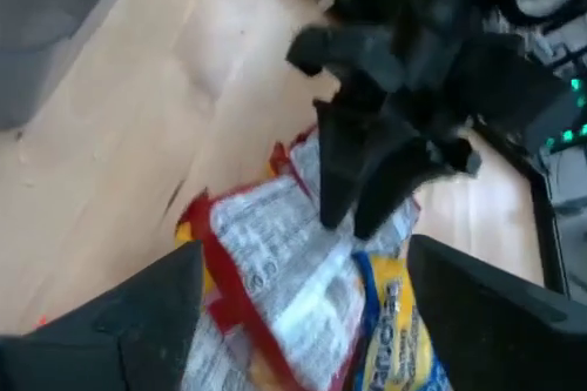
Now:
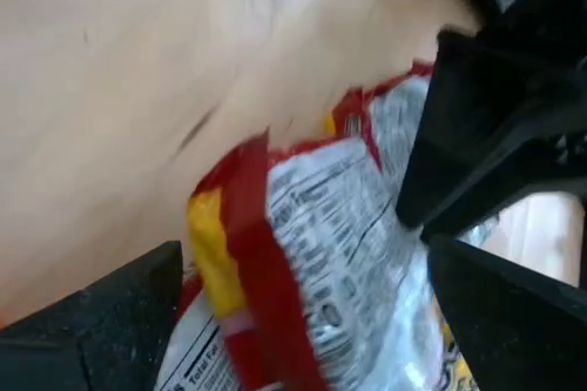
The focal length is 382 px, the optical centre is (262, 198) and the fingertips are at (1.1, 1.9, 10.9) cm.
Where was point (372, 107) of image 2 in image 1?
[293, 153]
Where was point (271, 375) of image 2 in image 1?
[236, 320]
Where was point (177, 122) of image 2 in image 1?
[161, 191]
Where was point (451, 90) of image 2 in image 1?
[333, 135]
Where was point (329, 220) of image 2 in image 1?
[256, 230]
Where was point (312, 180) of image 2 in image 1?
[243, 207]
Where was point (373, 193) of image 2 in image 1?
[299, 209]
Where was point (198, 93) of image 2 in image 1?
[170, 171]
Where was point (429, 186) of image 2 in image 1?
[338, 198]
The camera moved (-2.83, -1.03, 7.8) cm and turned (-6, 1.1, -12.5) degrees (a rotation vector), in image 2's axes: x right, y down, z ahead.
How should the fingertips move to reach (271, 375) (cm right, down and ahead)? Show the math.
In image 1: (236, 320)
Lens distortion: small
With the camera's turn undone = (236, 320) rotated by (6, -1.1, 12.5) degrees = (209, 269)
Disparity in y = 269 - 375 = -106 px
Pixels from centre = 269 - 198 = 71 px
Depth = (focal length * move down - pixels from centre * move ahead) / disparity = (382 * (-1.03) - 71 * 7.8) / (-106) = (-393.46 - 553.8) / (-106) = -947.26 / (-106) = 8.9 cm
Right of the camera = (x - centre x) * depth / focal length = (271 - 262) * 8.9 / 382 = 0.2 cm
Down from the camera = (y - centre y) * depth / focal length = (375 - 198) * 8.9 / 382 = 4.1 cm
From the fingertips = (right, down, depth) - fingertips = (0.2, 4.1, 8.9) - (1.1, 1.9, 10.9) = (-0.9, 2.2, -2.0) cm
If I closed now, would that point be between the fingertips? maybe
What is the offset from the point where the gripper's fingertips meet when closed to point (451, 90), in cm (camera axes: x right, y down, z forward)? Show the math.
In image 1: (333, 135)
Lens distortion: small
With the camera's turn undone = (333, 135) rotated by (6, -1.1, 12.5) degrees = (343, 110)
Disparity in x = 343 - 451 = -108 px
Pixels from centre = 343 - 262 = 81 px
Depth = (focal length * move right - pixels from centre * move ahead) / disparity = (382 * (-2.83) - 81 * 7.8) / (-108) = (-1081.06 - 631.8) / (-108) = -1712.86 / (-108) = 15.9 cm
Right of the camera = (x - centre x) * depth / focal length = (451 - 262) * 15.9 / 382 = 7.9 cm
Down from the camera = (y - centre y) * depth / focal length = (90 - 198) * 15.9 / 382 = -4.5 cm
From the fingertips = (right, down, depth) - fingertips = (7.9, -4.5, 15.9) - (1.1, 1.9, 10.9) = (6.8, -6.4, 5.0) cm
If I closed now, would that point be between the fingertips? no
